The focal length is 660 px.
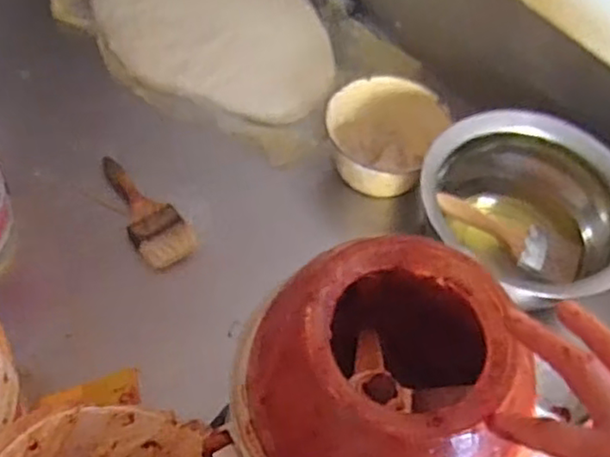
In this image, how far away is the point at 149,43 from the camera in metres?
1.072

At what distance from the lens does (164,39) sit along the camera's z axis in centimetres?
107.8

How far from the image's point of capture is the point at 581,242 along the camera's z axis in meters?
0.872

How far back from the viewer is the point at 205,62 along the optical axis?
1.051 metres

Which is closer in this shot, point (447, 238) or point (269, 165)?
point (447, 238)

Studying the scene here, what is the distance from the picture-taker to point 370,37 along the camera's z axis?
1.112m

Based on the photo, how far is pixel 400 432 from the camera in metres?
0.364

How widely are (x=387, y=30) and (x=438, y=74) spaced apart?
0.130 meters

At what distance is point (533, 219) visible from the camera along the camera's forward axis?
886mm

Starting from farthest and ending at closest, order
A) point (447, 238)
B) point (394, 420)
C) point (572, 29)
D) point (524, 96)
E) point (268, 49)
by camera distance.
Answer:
point (268, 49) > point (524, 96) > point (572, 29) > point (447, 238) > point (394, 420)

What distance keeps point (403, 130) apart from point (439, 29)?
0.214 meters

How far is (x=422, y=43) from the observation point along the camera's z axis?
3.531 ft

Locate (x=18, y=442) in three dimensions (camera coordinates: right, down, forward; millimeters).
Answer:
(-202, 151, 450)

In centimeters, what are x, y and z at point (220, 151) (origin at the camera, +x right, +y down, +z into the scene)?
(-12.3, -11.0, 95.5)

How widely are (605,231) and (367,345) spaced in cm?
42.5

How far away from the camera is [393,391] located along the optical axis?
19.32 inches

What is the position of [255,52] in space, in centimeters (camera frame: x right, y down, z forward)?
(-8.0, -28.2, 106.7)

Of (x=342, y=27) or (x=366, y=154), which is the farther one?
(x=342, y=27)

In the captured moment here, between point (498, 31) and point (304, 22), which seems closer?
point (498, 31)

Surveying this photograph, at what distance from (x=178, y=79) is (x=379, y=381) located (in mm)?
686

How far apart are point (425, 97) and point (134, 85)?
439mm

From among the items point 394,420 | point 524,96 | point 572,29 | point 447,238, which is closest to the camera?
point 394,420

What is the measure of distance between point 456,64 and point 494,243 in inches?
13.15
